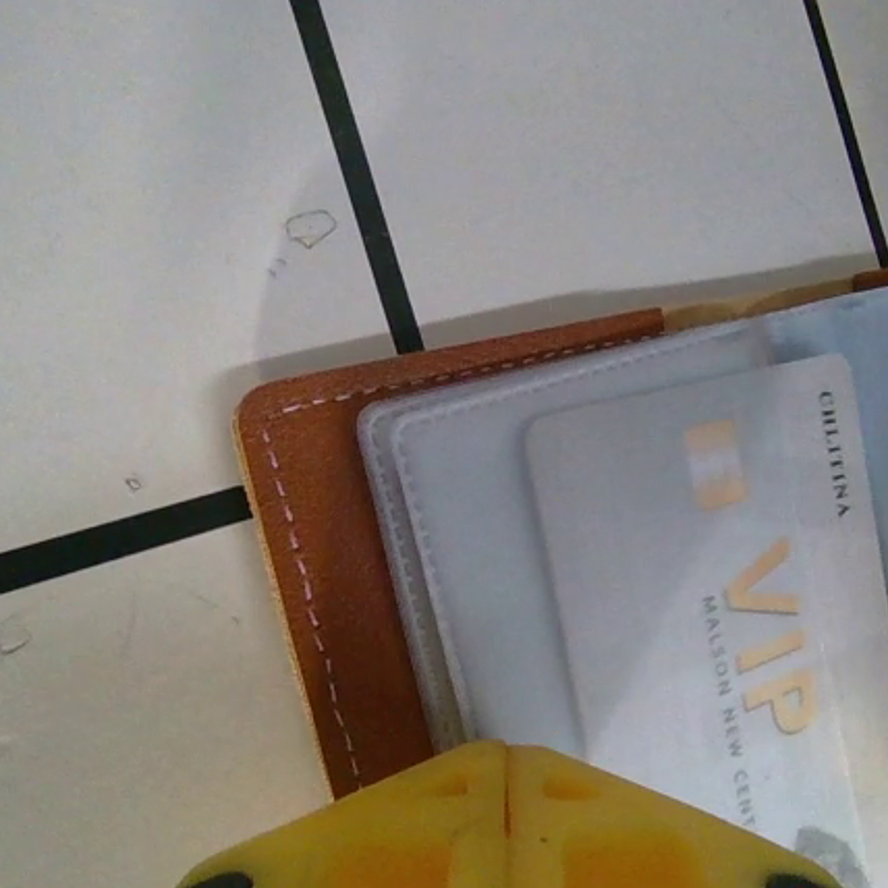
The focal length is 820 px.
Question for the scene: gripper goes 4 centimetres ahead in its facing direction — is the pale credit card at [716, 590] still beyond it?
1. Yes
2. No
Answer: 2.
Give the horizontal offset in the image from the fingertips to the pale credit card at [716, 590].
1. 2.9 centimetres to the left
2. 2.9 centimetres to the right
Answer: 2.
